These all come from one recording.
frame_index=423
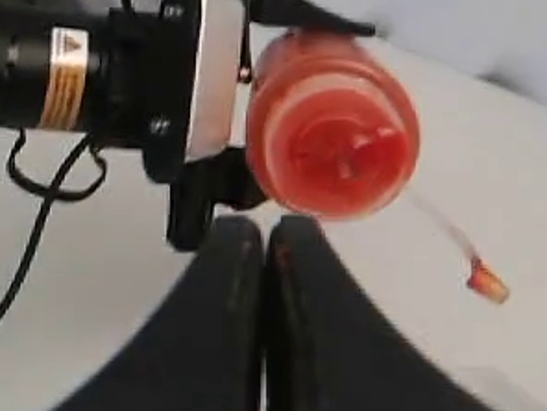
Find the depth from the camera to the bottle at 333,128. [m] 0.340 m
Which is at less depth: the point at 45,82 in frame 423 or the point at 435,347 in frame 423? The point at 45,82 in frame 423
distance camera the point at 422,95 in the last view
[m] 0.944 m
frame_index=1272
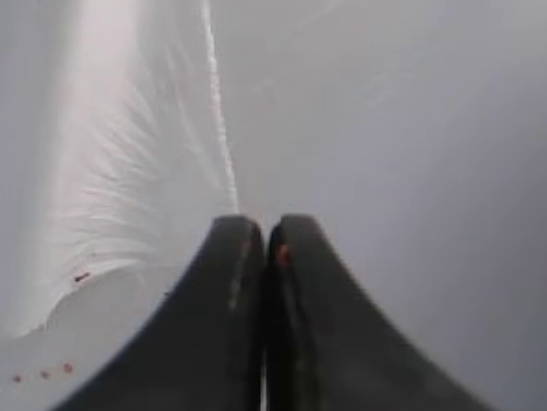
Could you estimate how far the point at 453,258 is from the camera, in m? 0.843 m
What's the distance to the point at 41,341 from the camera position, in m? 0.859 m
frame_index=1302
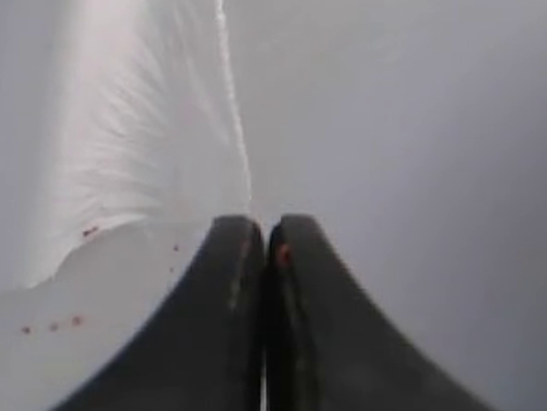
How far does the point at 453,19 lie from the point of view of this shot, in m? 0.789 m
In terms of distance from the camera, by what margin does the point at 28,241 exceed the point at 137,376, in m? 0.740 m
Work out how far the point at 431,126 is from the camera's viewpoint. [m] 0.811 m
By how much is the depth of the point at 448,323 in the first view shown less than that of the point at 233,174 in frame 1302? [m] 0.148 m
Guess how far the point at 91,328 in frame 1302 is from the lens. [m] 0.863 m
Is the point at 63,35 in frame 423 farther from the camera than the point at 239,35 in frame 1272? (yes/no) No
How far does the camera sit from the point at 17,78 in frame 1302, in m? 0.785 m
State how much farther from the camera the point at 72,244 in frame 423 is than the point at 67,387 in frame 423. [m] 0.150 m
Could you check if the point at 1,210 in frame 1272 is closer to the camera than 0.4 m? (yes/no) No
